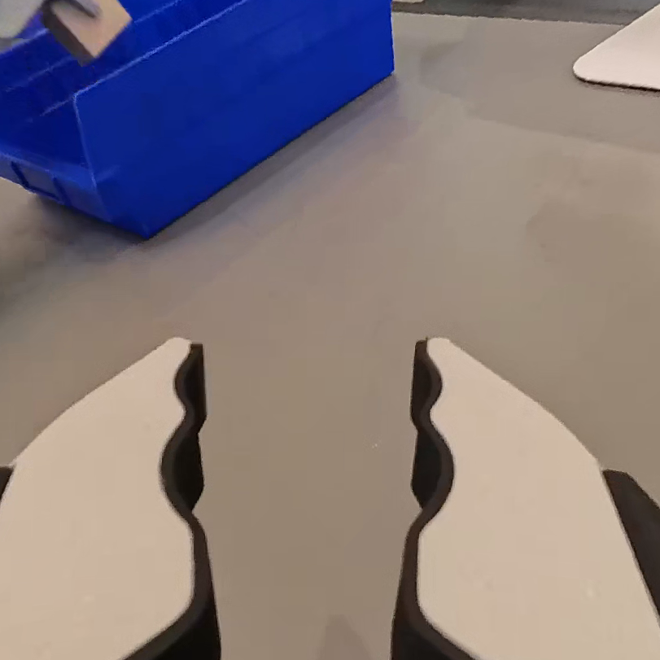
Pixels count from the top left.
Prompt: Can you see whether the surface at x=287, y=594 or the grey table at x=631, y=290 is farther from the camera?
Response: grey table at x=631, y=290

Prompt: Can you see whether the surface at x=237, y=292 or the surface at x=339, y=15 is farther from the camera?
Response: surface at x=339, y=15

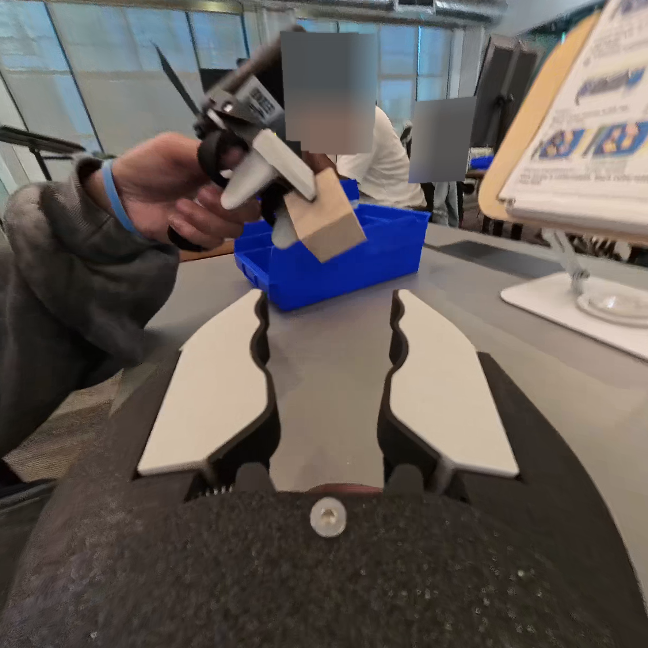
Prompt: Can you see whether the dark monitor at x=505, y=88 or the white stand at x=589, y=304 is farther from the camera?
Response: dark monitor

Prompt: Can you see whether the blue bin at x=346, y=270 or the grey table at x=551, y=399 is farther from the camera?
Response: blue bin

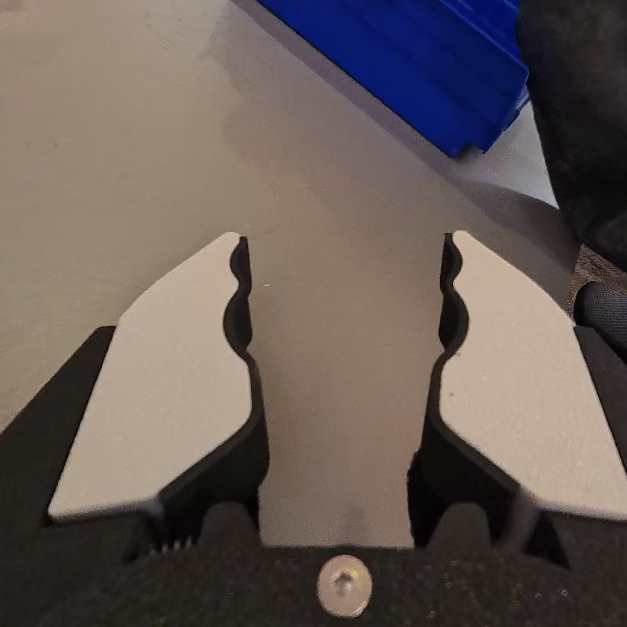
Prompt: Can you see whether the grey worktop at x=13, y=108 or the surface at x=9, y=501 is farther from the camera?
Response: grey worktop at x=13, y=108

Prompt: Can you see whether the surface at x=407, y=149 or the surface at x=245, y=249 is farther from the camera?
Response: surface at x=407, y=149

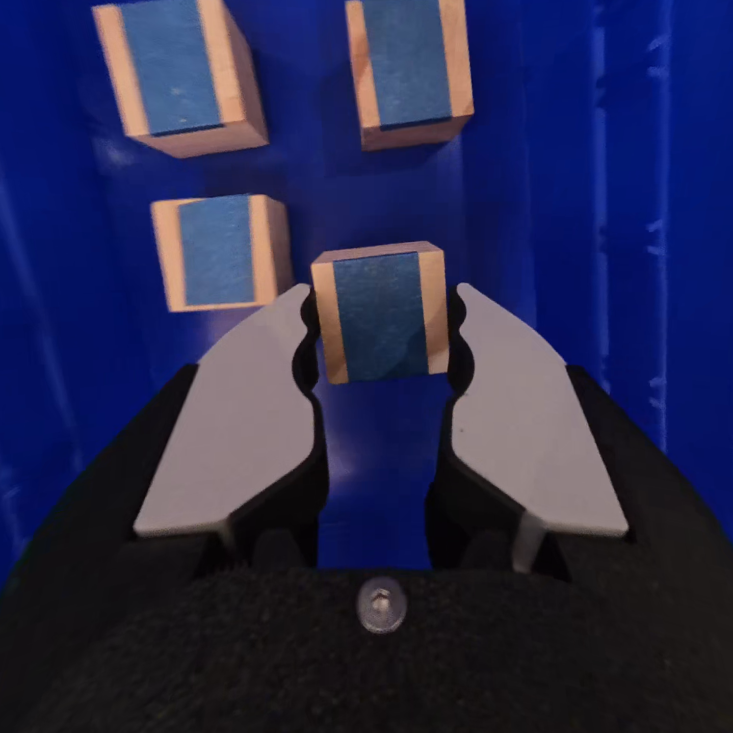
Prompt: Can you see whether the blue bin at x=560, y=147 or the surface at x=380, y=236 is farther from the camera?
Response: surface at x=380, y=236

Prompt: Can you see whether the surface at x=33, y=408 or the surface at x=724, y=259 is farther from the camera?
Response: surface at x=33, y=408

